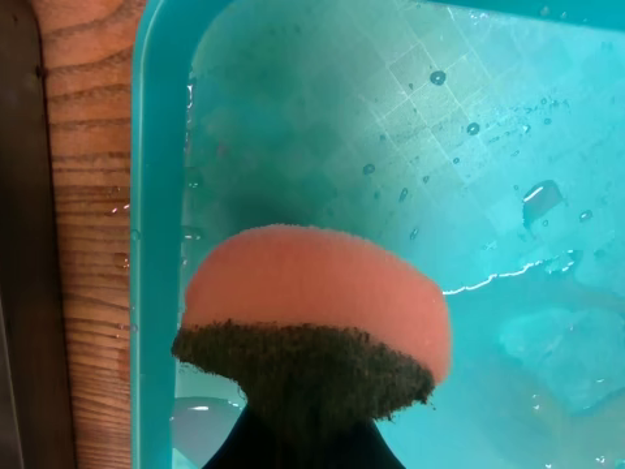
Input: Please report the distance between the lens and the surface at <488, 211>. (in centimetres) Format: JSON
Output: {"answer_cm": 15.8}
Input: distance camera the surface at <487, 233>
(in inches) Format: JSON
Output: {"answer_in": 6.3}
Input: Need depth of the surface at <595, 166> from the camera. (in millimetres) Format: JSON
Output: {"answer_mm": 152}
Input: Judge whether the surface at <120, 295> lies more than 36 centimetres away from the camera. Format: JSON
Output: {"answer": false}
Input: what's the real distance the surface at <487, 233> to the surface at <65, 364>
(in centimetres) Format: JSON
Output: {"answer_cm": 18.5}
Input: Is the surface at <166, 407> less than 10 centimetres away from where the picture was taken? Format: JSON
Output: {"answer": false}
